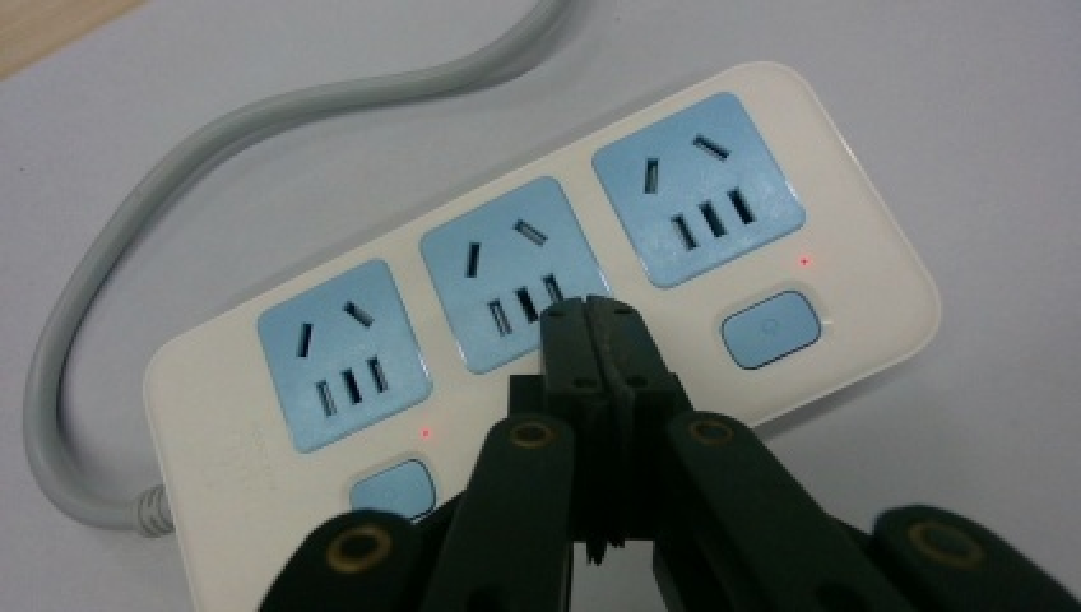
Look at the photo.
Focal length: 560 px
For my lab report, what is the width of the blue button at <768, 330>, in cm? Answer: Approximately 1.1 centimeters.
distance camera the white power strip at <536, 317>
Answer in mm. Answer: Approximately 115 millimeters.
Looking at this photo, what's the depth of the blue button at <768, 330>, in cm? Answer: Approximately 10.8 centimeters.
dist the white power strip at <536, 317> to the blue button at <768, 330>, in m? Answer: Approximately 0.046 meters.
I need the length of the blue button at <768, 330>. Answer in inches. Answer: Approximately 0.7 inches.
